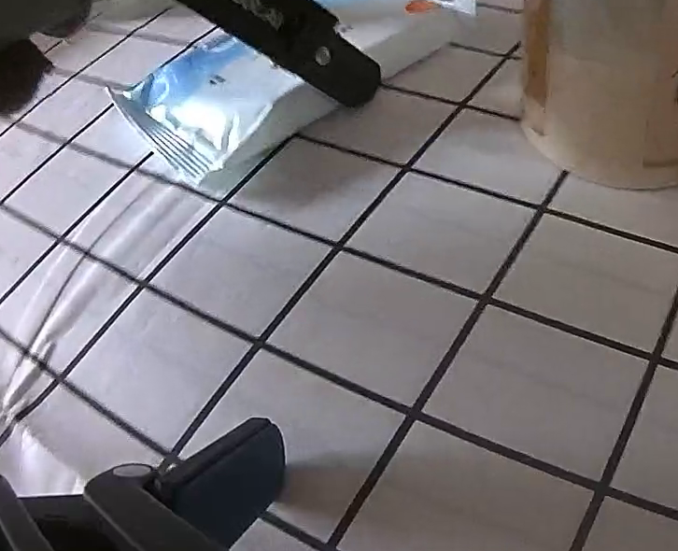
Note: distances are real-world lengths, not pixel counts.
The Euclidean distance from point (190, 126) to point (638, 167) measures 16 cm.
The distance from the camera to point (638, 167) is 19 cm.
The distance of point (4, 261) from point (108, 393) is about 8 cm.
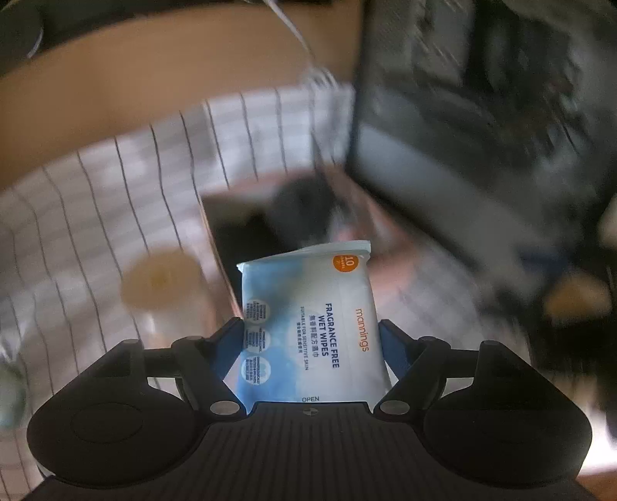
The Euclidean distance from point (272, 324) to point (475, 234) measures 29 cm.
The distance from the camera to point (391, 320) is 29 cm.
The distance of point (284, 467) from point (391, 320) is about 26 cm.
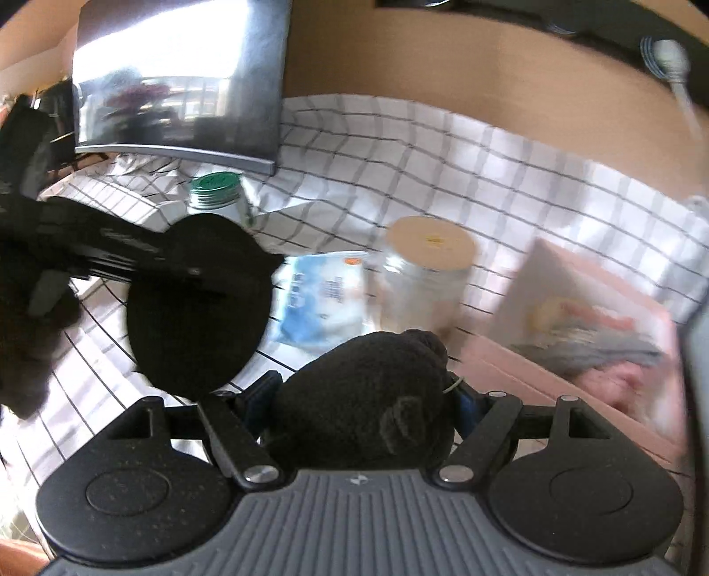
The Euclidean distance from point (376, 415) to point (449, 549) measures 5 cm.
The distance from the camera to point (449, 549) is 4 cm.
The distance of point (547, 310) from point (540, 119) is about 22 cm.
